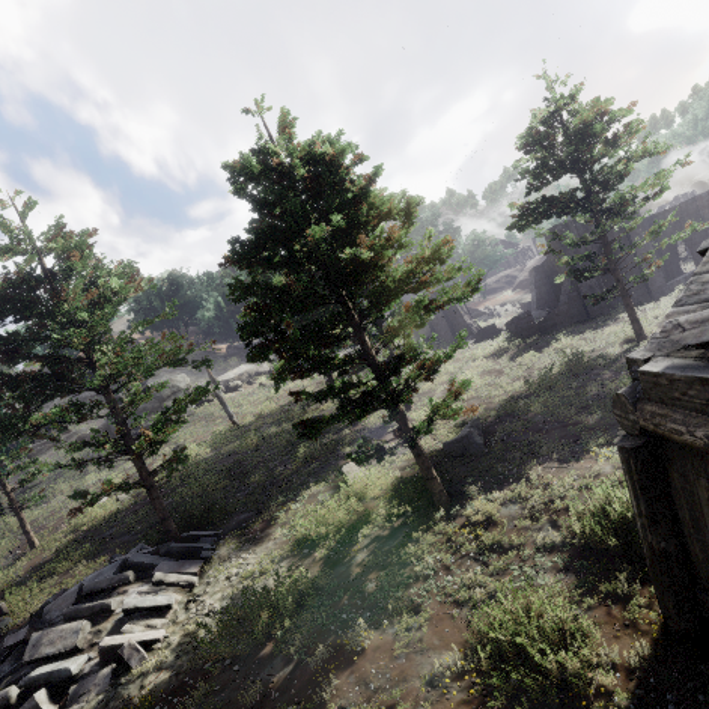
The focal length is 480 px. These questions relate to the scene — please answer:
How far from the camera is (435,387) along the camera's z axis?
23.7 m

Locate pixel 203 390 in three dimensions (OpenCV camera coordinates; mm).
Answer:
(-4587, 1153, 15347)

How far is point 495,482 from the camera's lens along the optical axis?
36.7ft

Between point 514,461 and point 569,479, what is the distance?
241cm

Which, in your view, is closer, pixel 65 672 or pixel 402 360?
pixel 402 360

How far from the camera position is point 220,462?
2373cm

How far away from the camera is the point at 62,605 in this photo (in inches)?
511

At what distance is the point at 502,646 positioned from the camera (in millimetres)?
6505

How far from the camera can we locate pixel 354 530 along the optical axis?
37.6 ft

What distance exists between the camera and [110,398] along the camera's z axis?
15.6m

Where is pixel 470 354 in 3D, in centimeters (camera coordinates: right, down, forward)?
(693, 4, 2803)

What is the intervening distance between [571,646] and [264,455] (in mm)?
17602

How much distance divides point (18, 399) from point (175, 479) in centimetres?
1099

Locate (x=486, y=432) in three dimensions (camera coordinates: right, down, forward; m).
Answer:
(4.39, 2.59, 15.41)

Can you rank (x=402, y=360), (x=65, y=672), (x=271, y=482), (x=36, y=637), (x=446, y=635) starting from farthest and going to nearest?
(x=271, y=482) > (x=36, y=637) > (x=65, y=672) > (x=402, y=360) > (x=446, y=635)

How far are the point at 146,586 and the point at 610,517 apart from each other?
11271 mm

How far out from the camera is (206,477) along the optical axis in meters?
21.1

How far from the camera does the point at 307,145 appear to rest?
11.1 metres

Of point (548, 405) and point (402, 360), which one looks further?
point (548, 405)

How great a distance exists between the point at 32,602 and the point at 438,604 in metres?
14.9

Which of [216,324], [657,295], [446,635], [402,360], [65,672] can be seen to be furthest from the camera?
[216,324]

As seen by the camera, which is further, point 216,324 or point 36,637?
point 216,324

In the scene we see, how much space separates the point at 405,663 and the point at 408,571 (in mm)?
2338
